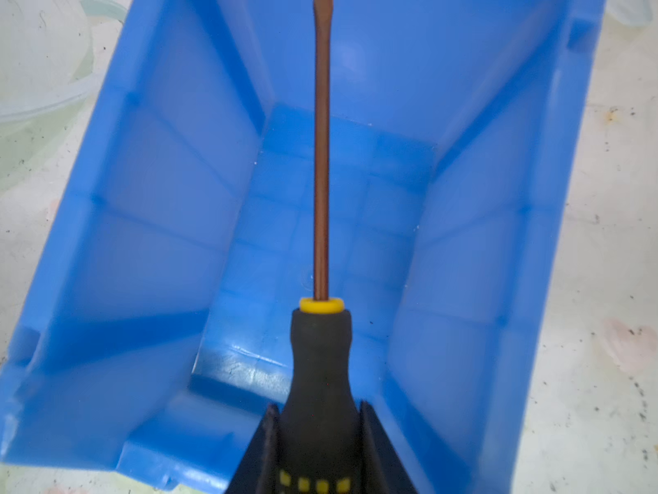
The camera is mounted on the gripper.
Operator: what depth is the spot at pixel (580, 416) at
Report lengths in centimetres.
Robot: Close to 17.9 cm.
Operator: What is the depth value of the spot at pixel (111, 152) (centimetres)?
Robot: Roughly 8.9 cm from the viewpoint.
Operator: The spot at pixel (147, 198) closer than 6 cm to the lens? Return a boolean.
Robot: false
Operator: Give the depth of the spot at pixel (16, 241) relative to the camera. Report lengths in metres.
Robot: 0.199 m from the camera.
